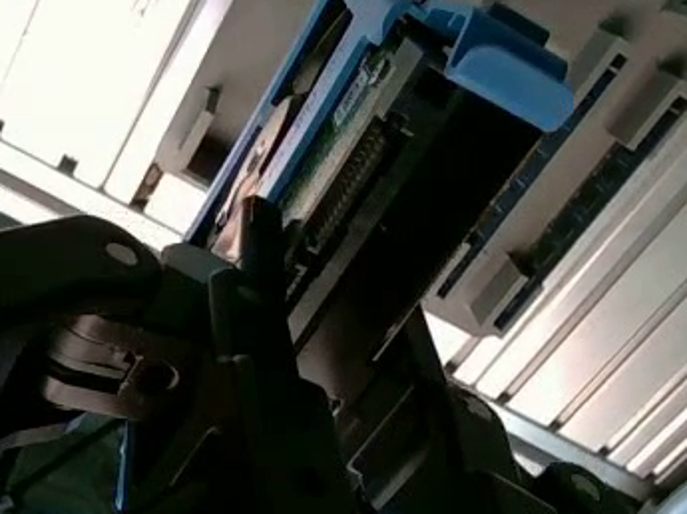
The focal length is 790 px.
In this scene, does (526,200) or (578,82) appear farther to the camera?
(526,200)

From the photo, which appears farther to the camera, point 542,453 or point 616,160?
point 542,453

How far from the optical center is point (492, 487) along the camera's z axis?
0.100 metres

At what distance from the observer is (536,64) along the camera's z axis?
0.383ft

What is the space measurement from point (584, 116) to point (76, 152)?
240mm

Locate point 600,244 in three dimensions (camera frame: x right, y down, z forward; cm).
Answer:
(13.5, -0.6, 43.7)

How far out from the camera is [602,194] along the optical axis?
39.4cm

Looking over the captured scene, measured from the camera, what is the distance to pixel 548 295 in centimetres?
44.8

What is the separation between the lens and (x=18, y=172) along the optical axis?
1.279 ft

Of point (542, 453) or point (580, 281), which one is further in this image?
point (542, 453)

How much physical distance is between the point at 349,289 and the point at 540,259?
0.978 ft

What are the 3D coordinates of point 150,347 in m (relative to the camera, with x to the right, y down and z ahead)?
(-0.027, 0.013, 0.107)

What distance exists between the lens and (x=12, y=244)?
0.324ft

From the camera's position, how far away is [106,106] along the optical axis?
38.2cm

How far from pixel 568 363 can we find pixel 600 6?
0.268m

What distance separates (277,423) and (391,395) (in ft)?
0.153

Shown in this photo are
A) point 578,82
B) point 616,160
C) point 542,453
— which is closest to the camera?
point 578,82

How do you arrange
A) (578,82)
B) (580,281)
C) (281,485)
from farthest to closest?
(580,281) > (578,82) > (281,485)

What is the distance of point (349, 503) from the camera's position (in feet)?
0.274

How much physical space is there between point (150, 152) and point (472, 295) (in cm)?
18.4

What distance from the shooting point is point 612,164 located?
39.7 cm

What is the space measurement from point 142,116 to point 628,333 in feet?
0.956

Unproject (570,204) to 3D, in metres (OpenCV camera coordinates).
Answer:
(0.112, -0.025, 0.411)
